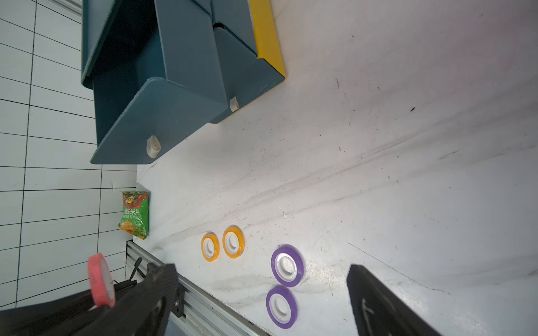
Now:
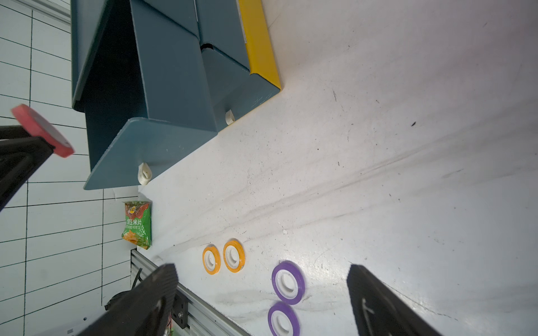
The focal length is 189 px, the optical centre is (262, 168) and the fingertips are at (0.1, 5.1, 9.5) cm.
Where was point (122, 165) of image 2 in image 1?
[132, 137]
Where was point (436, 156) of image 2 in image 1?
[434, 138]
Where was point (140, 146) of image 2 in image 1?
[153, 115]
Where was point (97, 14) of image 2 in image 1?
out of view
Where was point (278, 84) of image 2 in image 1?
[282, 72]
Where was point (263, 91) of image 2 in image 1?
[268, 78]
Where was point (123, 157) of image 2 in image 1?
[134, 127]
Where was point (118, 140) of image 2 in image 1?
[134, 103]
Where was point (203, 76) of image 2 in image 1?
[215, 51]
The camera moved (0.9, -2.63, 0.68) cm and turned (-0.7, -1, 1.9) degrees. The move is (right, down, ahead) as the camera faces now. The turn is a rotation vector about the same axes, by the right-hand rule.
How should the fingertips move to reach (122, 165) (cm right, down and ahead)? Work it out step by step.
Same point in image 1: (132, 137)
Lens distortion: small, but non-square pixels can throw off triangulation
Depth ≈ 18.5 cm
Right of the camera = (x - centre x) · depth / focal length = (122 - 262) · 18.5 / 189 = -13.7 cm
Down from the camera = (y - centre y) · depth / focal length = (165 - 168) · 18.5 / 189 = -0.3 cm
From the fingertips = (right, down, depth) - fingertips = (-13.7, -0.3, 18.5) - (0.1, 5.1, 9.5) = (-13.8, -5.4, 9.0) cm
Between the fingers? no
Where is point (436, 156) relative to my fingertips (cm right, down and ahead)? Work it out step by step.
Same point in image 1: (434, 138)
Lens distortion: small, but non-square pixels can throw off triangulation
Depth ≈ 19.1 cm
Right of the camera ≈ 17.7 cm
Down from the camera ≈ -1.1 cm
From the fingertips = (right, down, depth) - fingertips = (17.7, -1.1, 19.1) - (0.1, 5.1, 9.5) = (17.6, -6.2, 9.6) cm
Between the fingers? no
